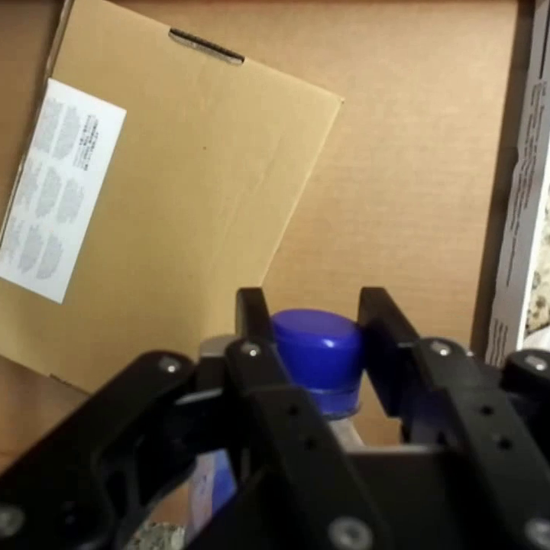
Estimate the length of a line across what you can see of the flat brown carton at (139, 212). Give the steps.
True size ~ 22.5 cm
Edges: (70, 383), (208, 44)
Apparent size = sqrt((208 - 70)**2 + (383 - 44)**2) = 366 px
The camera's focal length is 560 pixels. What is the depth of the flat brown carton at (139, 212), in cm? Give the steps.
Depth = focal length * true size / apparent size = 560 * 22.5 / 366 = 34.4 cm
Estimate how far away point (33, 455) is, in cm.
9.3
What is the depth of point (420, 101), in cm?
31.7
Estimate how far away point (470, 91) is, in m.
0.311
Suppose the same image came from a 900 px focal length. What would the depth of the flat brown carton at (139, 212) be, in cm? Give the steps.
Depth = focal length * true size / apparent size = 900 * 22.5 / 366 = 55.3 cm
